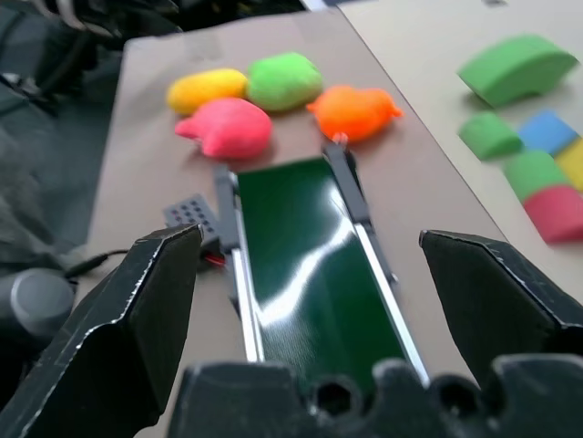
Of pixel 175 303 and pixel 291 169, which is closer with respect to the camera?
pixel 175 303

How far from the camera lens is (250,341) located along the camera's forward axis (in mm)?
213

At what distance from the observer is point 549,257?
29.3 cm

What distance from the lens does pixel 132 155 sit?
426 mm

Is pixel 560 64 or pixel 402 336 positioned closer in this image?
pixel 402 336

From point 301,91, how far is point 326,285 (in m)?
0.280

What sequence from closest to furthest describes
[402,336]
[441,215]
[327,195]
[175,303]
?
1. [175,303]
2. [402,336]
3. [327,195]
4. [441,215]

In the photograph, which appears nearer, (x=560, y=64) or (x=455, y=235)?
(x=455, y=235)

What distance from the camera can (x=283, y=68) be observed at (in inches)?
17.11

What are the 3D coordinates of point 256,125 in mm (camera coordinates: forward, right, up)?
(379, -30, 97)

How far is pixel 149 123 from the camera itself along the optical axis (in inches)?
18.31

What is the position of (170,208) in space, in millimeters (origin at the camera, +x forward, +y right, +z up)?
(326, -104, 9)

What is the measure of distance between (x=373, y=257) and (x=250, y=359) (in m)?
0.103

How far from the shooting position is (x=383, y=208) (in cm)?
34.3

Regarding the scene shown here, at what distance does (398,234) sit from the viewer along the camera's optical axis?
324 mm

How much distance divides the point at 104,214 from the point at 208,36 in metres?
0.400

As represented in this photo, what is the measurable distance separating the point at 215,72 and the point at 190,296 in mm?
421

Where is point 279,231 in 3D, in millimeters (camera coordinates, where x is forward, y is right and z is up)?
(263, -5, -10)

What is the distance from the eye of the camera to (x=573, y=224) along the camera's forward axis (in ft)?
0.934

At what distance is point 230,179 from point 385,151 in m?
0.187

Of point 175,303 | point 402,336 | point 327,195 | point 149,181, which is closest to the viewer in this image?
point 175,303

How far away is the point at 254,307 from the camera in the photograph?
0.226 metres

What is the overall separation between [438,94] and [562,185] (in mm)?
198
